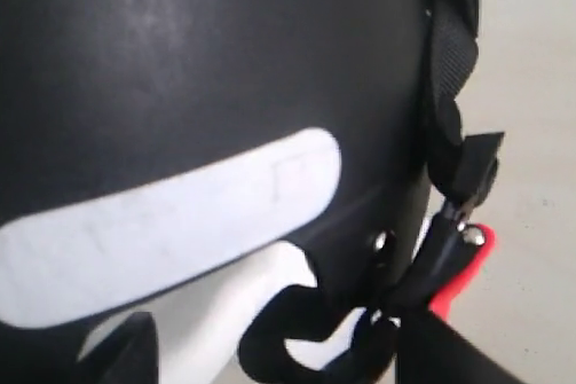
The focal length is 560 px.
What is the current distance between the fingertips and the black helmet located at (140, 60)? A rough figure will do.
From the fingertips, the distance to the black helmet located at (140, 60) comes to 7cm.
